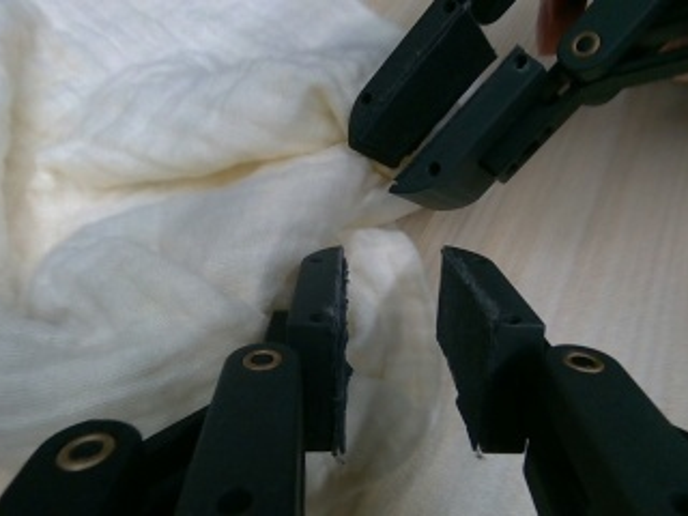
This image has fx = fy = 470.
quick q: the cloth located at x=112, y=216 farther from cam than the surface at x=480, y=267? Yes.
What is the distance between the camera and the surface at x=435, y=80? 120 millimetres.
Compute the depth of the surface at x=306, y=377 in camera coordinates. 73 millimetres.
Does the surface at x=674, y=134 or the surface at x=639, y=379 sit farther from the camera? The surface at x=674, y=134.
